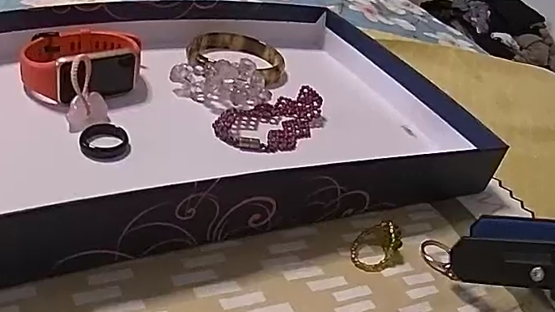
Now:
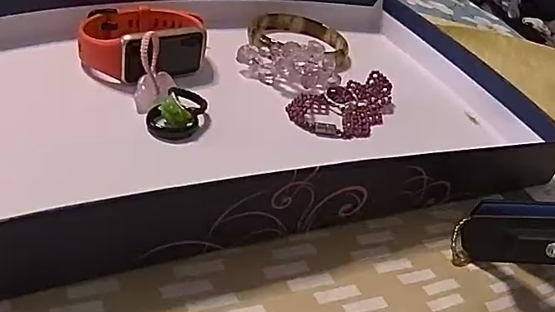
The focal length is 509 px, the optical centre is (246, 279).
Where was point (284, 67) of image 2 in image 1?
[214, 85]
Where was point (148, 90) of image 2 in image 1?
[80, 110]
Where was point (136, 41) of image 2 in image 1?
[68, 64]
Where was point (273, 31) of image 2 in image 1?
[212, 50]
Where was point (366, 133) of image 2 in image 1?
[292, 146]
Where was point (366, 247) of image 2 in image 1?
[277, 256]
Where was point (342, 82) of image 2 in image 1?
[272, 98]
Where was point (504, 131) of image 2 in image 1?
[437, 140]
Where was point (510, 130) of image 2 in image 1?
[444, 139]
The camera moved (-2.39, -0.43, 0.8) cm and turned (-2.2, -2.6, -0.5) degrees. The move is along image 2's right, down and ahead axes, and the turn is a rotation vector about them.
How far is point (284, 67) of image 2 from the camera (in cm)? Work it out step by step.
Same point in image 1: (214, 85)
Lens distortion: too large to triangulate
Depth ≈ 23.9 cm
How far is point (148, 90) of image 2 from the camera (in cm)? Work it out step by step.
Same point in image 1: (80, 110)
Lens distortion: too large to triangulate
Depth ≈ 20.9 cm
